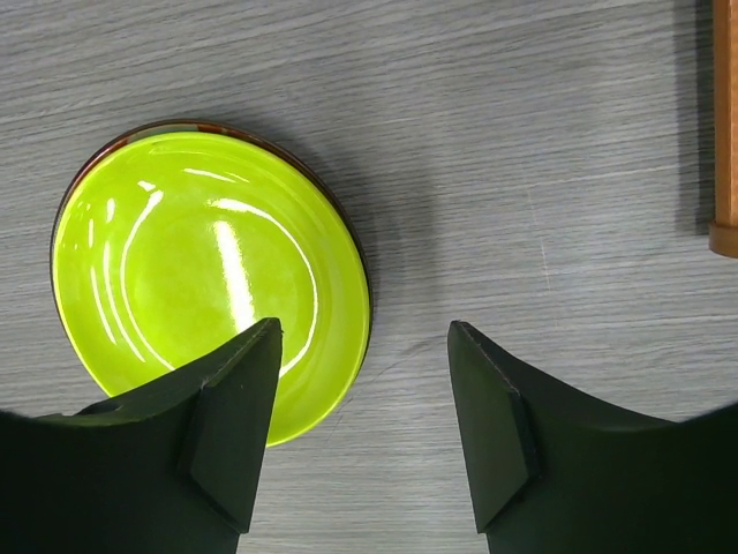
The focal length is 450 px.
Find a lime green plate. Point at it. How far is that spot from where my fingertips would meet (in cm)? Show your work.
Where the fingertips would meet: pixel (362, 331), depth: about 14.9 cm
Lime green plate: pixel (193, 236), depth: about 21.1 cm
Ahead = object depth - fingertip depth = 21.1 - 14.9 = 6.2 cm
Right of the fingertips: about -8.0 cm
Down from the fingertips: about -3.7 cm
Distance = sqrt(ahead^2 + right^2 + down^2) = sqrt(6.2^2 + (-8.0)^2 + (-3.7)^2) = 10.8 cm
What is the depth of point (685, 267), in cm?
19.2
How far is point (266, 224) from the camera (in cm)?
20.3
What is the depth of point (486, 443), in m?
0.104
